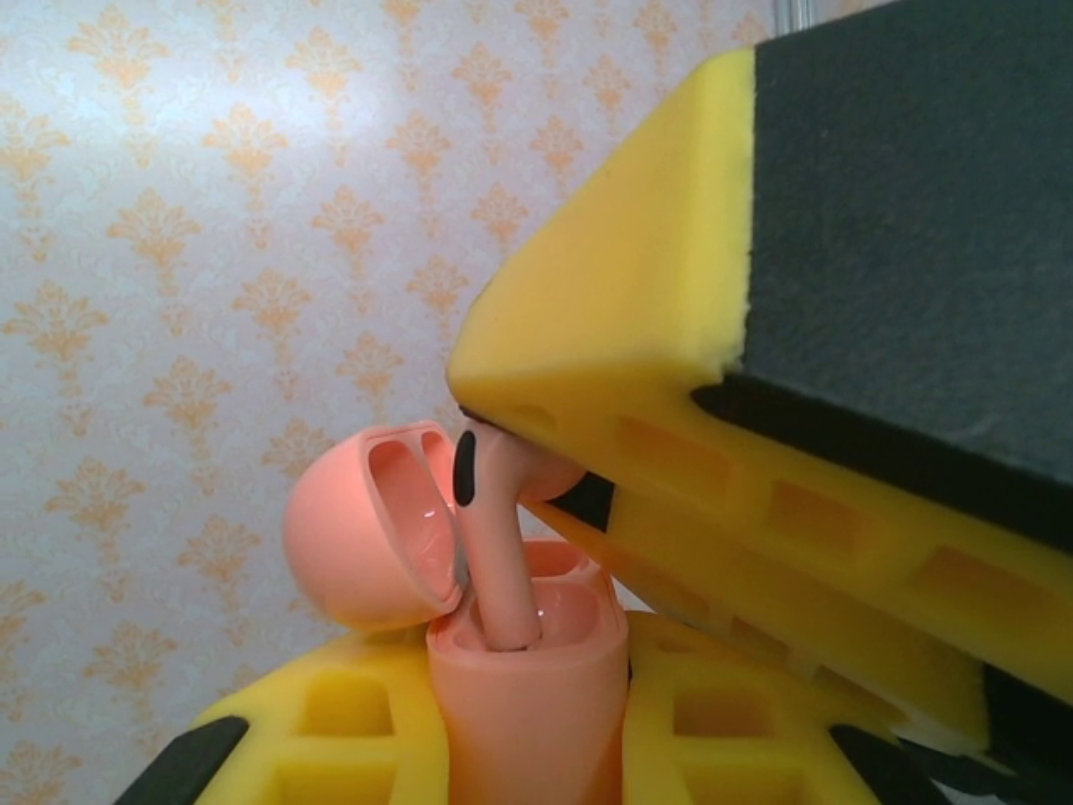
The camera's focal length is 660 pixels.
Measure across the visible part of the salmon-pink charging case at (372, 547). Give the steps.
Actual size ≈ 2.0 cm
Edge pixels: (363, 431), (379, 629)
Apparent size = √((379 - 363)² + (629 - 431)²) = 199 px
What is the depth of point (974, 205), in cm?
4.0
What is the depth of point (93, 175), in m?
0.455
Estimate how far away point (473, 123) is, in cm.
59.7
